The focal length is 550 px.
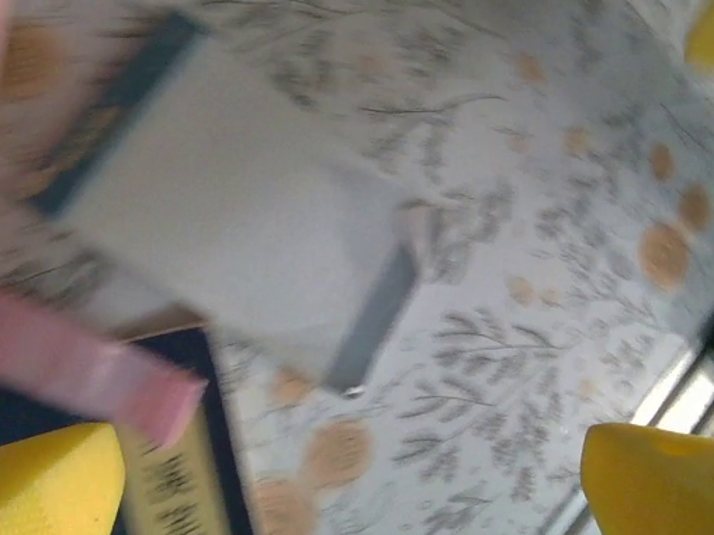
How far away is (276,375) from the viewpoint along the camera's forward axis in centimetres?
23.0

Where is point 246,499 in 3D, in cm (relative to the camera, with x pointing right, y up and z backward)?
(-4.2, -8.9, -21.3)

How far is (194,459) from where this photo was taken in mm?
204

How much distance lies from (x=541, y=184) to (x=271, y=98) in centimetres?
14.7

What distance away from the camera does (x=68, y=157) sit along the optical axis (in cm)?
20.0

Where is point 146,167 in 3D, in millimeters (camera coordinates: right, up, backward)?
(-82, 39, -211)

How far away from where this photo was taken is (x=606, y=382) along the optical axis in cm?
30.1

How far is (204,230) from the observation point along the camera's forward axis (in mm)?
219

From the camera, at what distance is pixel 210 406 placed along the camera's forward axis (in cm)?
20.5

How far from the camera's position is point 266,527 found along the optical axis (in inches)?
8.99

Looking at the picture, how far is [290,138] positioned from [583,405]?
207 mm

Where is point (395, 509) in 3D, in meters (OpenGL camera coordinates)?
(0.017, -0.109, -0.251)

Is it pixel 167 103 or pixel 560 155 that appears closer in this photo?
pixel 167 103

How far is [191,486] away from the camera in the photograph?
0.20m

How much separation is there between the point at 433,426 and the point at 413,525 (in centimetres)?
4.6

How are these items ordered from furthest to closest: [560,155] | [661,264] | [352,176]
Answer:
[661,264] → [560,155] → [352,176]

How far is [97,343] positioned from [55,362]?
0.01 m

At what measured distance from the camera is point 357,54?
0.806ft

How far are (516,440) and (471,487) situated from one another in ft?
0.11

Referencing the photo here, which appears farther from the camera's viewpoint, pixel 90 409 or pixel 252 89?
pixel 252 89

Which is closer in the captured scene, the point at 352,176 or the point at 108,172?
the point at 108,172

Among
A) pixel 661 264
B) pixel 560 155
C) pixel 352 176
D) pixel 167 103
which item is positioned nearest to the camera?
pixel 167 103

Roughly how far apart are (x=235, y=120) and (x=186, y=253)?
0.06 m
